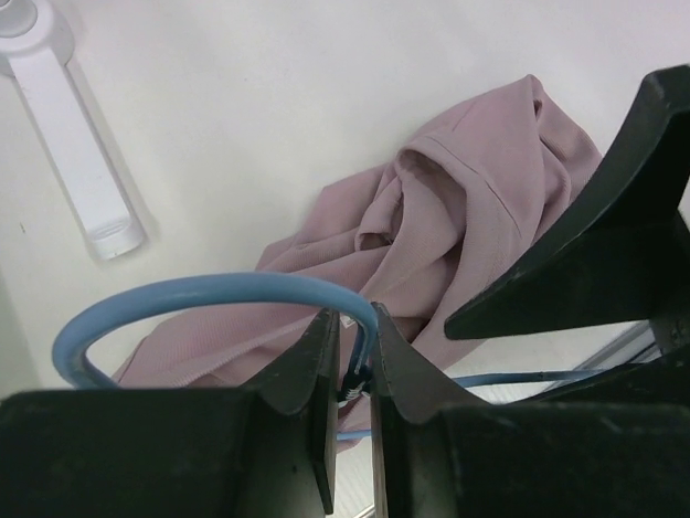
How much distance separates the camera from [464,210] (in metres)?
0.262

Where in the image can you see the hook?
[202,291]

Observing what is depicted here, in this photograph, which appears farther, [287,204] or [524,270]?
[287,204]

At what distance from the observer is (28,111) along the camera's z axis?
1.026 ft

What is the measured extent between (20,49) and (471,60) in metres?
0.338

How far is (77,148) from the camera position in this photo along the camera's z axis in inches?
11.43

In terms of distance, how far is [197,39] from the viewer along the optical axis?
1.119ft

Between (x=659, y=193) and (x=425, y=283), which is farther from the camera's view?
(x=425, y=283)

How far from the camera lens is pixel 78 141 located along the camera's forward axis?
29.2 cm

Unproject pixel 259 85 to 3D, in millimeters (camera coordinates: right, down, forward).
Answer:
(-66, -136, 337)

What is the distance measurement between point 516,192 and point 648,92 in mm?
195

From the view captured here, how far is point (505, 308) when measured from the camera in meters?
0.170

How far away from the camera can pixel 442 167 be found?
0.271 m

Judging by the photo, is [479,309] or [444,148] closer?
[479,309]

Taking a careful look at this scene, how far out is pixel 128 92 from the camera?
0.325 meters

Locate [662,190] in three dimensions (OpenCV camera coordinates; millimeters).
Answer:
(92, -20, 122)

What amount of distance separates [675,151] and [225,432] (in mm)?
131

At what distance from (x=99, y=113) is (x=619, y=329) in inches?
16.65
